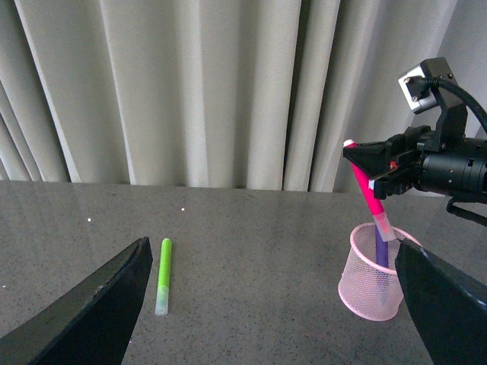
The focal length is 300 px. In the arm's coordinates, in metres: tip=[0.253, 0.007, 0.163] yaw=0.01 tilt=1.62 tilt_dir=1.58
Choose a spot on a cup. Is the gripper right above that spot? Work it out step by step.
Cup: pixel (370, 278)
Going straight down, the gripper lands: below the image
Error right in the image ≈ 0.150 m
Error up in the image ≈ 0.191 m
Image right, in the arm's axes = (cos(yaw), sin(yaw)) = (cos(0.01), sin(0.01)) = (1.000, 0.010)
Image up, in the arm's axes = (-sin(yaw), cos(yaw)) = (-0.010, 1.000)
Move = error right · image right + error up · image up = 0.150 · (1.000, 0.010) + 0.191 · (-0.010, 1.000) = (0.148, 0.193) m
New position = tip + move = (0.253, 0.007) + (0.148, 0.193) = (0.401, 0.200) m
Length of the move = √(0.148² + 0.193²) = 0.243 m
Lined up (within 0.02 m)? 0.243 ≥ 0.02, so no
